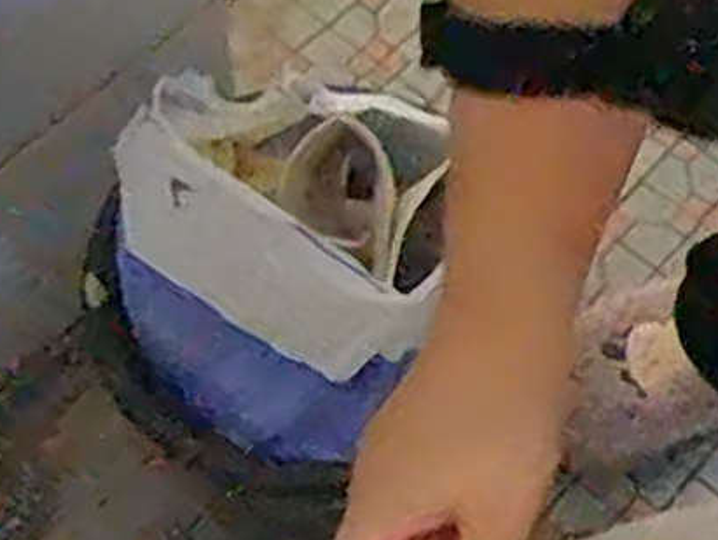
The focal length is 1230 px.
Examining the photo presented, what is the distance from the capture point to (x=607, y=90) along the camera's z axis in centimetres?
36.4

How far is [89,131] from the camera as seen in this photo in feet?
2.567

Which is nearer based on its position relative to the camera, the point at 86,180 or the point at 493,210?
the point at 493,210

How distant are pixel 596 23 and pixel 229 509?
0.591m

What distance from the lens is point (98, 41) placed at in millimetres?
745

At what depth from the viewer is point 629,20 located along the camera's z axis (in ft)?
1.157

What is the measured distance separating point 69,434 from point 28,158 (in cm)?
21.1

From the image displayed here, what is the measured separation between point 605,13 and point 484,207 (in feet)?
0.245

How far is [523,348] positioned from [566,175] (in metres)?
0.058

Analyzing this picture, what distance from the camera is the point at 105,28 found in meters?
0.745

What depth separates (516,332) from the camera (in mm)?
401

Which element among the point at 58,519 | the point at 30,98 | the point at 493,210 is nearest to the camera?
the point at 493,210

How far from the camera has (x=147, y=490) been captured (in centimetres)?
86.5

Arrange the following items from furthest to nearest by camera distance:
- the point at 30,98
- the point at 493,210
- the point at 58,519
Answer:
1. the point at 58,519
2. the point at 30,98
3. the point at 493,210

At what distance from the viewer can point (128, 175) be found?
623 millimetres

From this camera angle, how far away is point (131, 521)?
86.0 centimetres

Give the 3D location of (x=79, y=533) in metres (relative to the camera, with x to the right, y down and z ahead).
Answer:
(-0.195, 0.184, 0.851)

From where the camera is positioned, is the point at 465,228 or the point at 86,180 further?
the point at 86,180

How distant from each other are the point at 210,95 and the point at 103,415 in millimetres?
289

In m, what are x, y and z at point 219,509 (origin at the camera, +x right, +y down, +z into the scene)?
(-0.099, 0.170, 0.868)

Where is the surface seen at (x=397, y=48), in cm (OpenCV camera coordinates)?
(3.4, -19.8, 110.8)

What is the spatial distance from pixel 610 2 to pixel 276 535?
59.5 centimetres

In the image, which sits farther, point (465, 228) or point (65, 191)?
point (65, 191)
